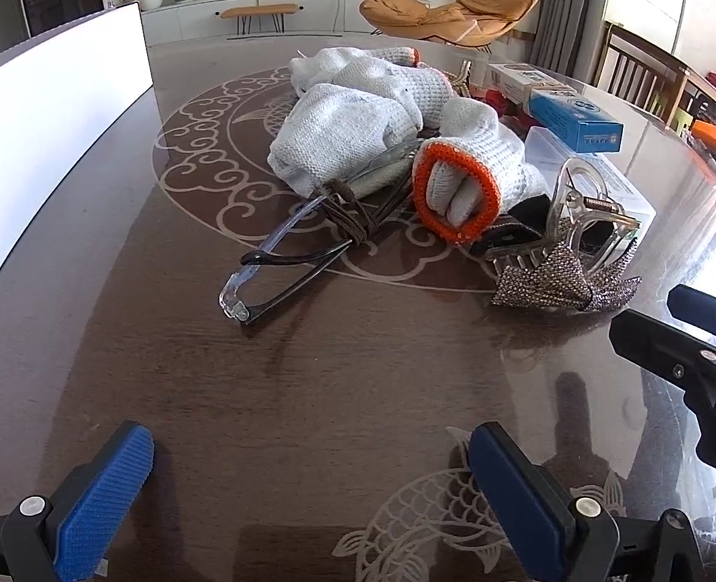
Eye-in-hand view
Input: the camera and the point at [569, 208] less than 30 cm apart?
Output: yes
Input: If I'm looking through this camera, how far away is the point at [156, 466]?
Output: approximately 10.5 cm
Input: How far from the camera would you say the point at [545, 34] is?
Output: approximately 214.6 cm
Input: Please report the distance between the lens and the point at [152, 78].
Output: approximately 35.5 cm
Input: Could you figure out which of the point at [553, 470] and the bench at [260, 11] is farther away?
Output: the bench at [260, 11]
